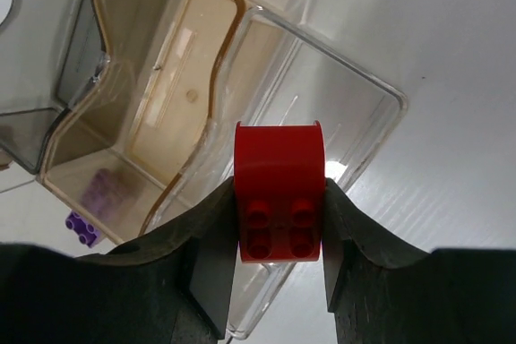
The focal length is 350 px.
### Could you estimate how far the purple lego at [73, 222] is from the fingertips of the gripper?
21.6 centimeters

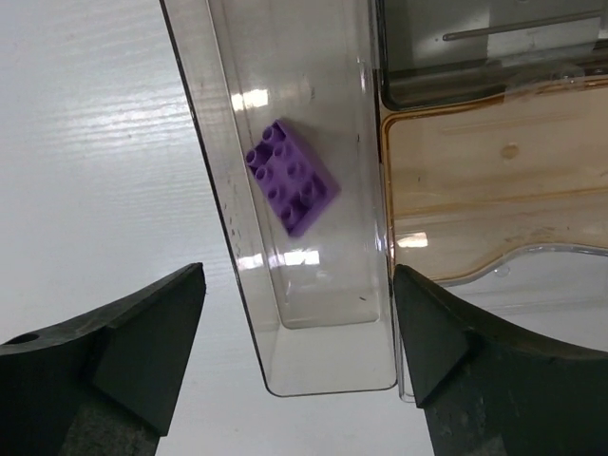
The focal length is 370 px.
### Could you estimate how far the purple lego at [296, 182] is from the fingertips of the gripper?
5.8 centimeters

